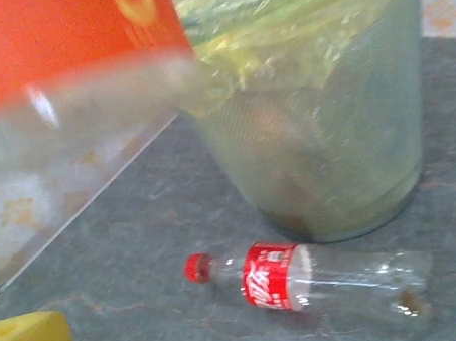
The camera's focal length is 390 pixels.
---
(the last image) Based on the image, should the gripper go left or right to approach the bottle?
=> Right
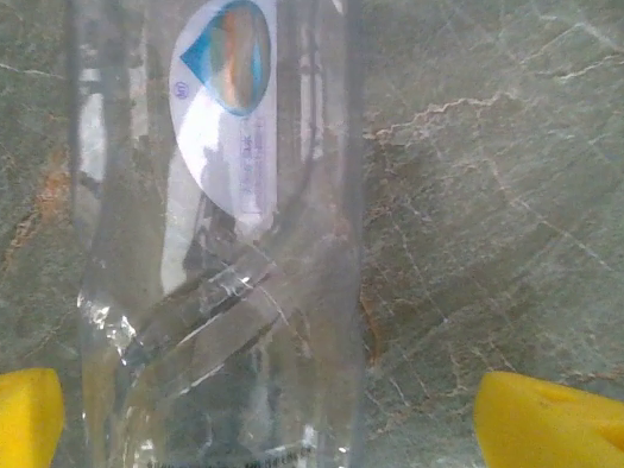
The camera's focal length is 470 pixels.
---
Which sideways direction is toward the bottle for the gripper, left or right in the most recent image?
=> Left
